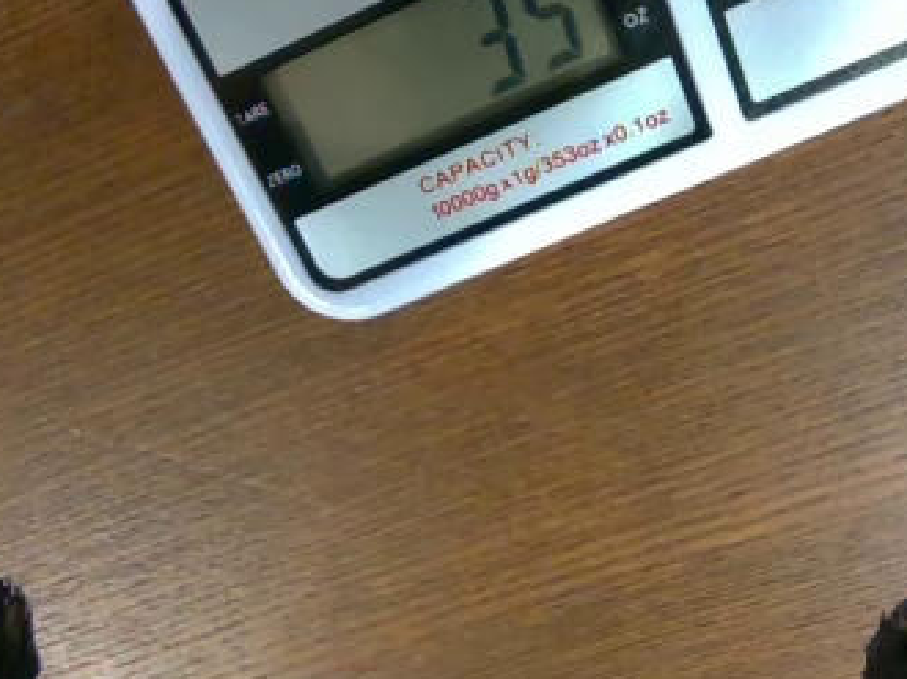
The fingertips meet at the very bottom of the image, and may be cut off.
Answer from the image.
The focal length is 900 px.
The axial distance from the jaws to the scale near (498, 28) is 0.07 m.
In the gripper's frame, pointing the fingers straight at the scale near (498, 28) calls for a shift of 0.01 m to the right and 0.05 m up.
